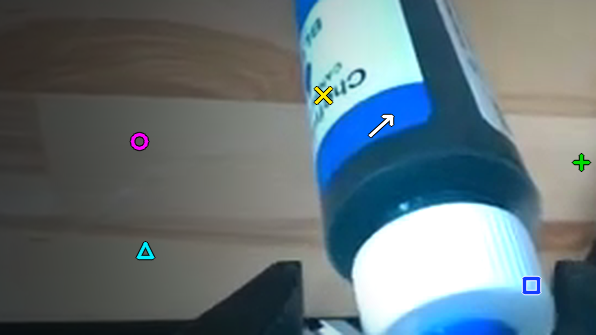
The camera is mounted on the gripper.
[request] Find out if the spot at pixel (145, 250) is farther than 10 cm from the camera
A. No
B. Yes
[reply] B
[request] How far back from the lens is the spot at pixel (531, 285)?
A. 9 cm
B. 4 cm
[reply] A
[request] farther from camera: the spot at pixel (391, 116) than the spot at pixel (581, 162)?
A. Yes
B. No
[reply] B
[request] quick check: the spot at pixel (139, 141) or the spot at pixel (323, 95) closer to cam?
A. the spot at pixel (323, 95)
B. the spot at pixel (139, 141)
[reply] A
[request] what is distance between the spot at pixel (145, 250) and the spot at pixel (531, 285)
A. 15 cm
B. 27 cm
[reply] A
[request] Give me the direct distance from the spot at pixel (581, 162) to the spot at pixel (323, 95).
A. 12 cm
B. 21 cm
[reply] A
